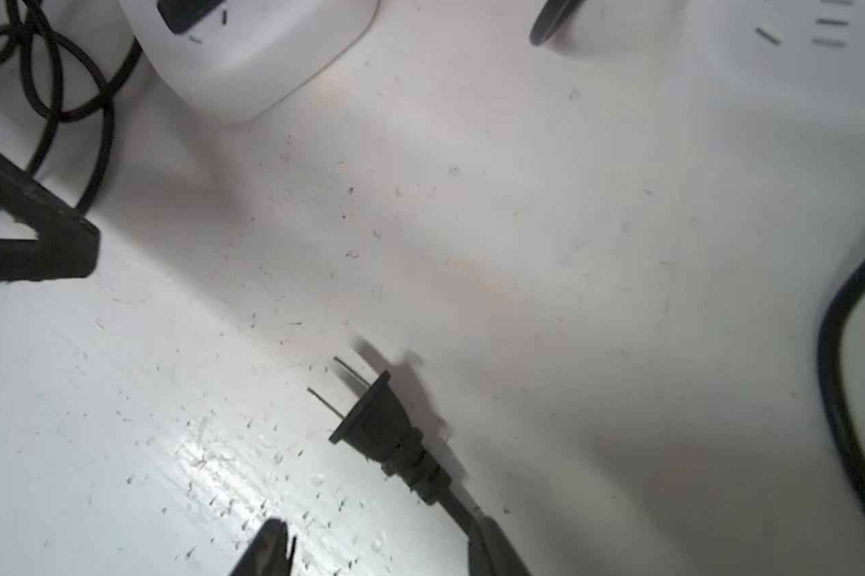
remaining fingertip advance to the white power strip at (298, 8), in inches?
about 5.2 inches
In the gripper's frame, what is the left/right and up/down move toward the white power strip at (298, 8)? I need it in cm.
3.2 centimeters left; 9.7 centimeters up
